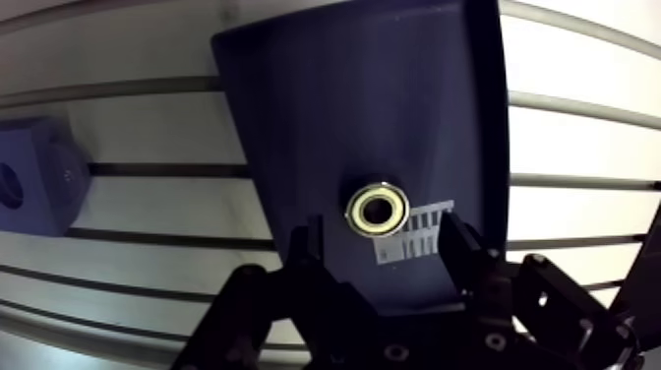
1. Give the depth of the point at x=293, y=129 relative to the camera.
19 centimeters
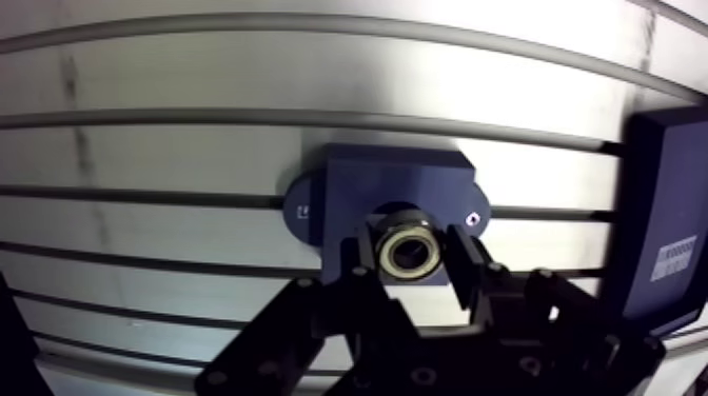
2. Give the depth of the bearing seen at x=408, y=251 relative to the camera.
18 centimeters
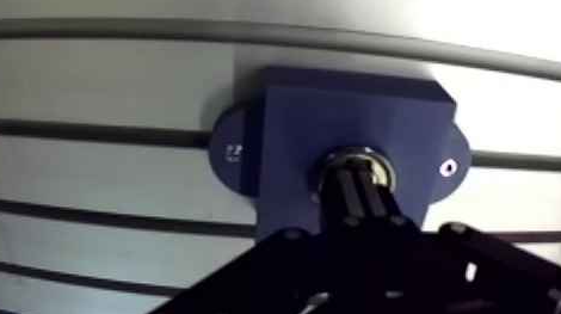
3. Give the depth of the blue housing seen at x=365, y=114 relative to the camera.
17 centimeters
